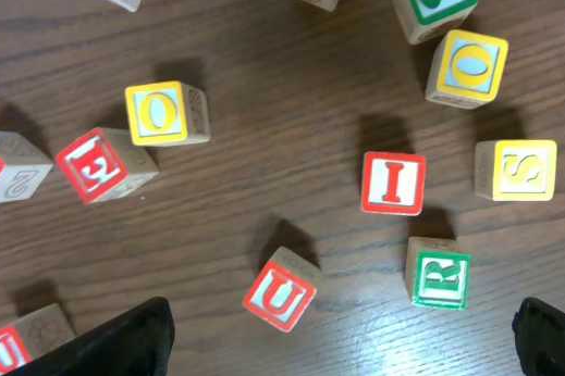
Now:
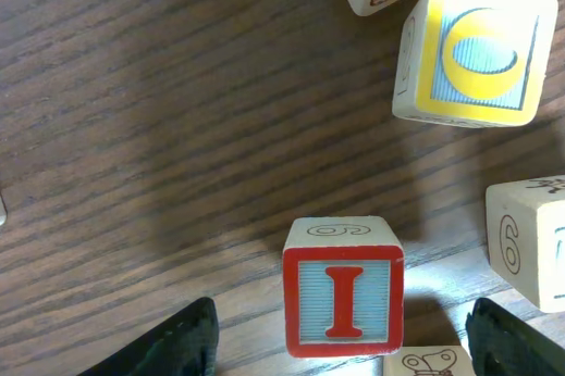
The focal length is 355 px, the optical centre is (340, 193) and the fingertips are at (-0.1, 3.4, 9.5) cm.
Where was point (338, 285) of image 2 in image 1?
[391, 173]
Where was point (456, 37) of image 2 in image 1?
[459, 57]
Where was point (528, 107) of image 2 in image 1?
[492, 92]
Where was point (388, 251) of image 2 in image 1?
[417, 157]
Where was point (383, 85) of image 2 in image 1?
[421, 82]
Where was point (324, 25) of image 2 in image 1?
[392, 49]
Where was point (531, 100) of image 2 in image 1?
[494, 89]
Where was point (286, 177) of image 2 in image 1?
[364, 128]
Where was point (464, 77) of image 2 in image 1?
[461, 76]
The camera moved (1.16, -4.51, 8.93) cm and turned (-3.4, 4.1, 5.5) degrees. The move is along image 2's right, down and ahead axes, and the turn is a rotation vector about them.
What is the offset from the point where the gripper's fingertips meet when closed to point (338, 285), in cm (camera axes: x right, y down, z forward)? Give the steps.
Same point in image 1: (391, 173)
Lens distortion: small
Without the rotation = (391, 173) rotated by (3.4, -4.1, -5.5) degrees = (362, 148)
Disparity in y = 148 - 285 = -137 px
Pixels from centre = 148 - 193 = -45 px
Depth = (focal length × move down - pixels from centre × move ahead) / disparity = (355 × (-4.51) - (-45) × 8.93) / (-137) = (-1601.05 - (-401.85)) / (-137) = -1199.2 / (-137) = 8.8 cm
Right of the camera = (x - centre x) × depth / focal length = (338 - 340) × 8.8 / 355 = 0.0 cm
Down from the camera = (y - centre y) × depth / focal length = (285 - 193) × 8.8 / 355 = 2.3 cm
From the fingertips = (right, down, depth) - fingertips = (0.0, 2.3, 8.8) - (-0.1, 3.4, 9.5) = (0.1, -1.1, -0.7) cm
Is that point where the fingertips would close? maybe
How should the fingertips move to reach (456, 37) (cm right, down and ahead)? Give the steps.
Same point in image 1: (459, 57)
Lens distortion: small
Without the rotation = (459, 57) rotated by (3.4, -4.1, -5.5) degrees = (420, 26)
Disparity in x = 420 - 456 = -36 px
Pixels from centre = 420 - 340 = 80 px
Depth = (focal length × move right - pixels from centre × move ahead) / disparity = (355 × 1.16 - 80 × 8.93) / (-36) = (411.8 - 714.4) / (-36) = -302.6 / (-36) = 8.4 cm
Right of the camera = (x - centre x) × depth / focal length = (456 - 340) × 8.4 / 355 = 2.7 cm
Down from the camera = (y - centre y) × depth / focal length = (37 - 193) × 8.4 / 355 = -3.7 cm
From the fingertips = (right, down, depth) - fingertips = (2.7, -3.7, 8.4) - (-0.1, 3.4, 9.5) = (2.8, -7.1, -1.1) cm
Is that point where the fingertips would close? no
